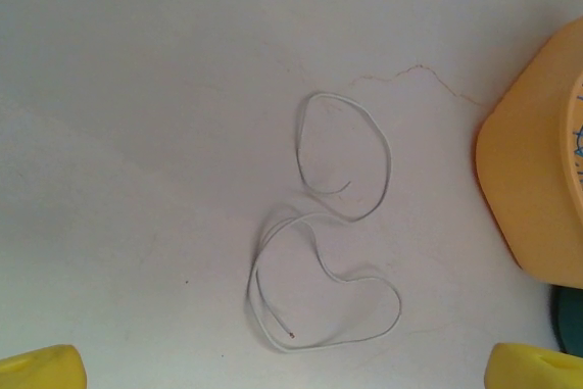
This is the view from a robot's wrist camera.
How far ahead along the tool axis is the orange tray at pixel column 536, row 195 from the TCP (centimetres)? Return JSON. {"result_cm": 15.6}
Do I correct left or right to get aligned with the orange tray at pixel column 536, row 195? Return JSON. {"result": "right"}
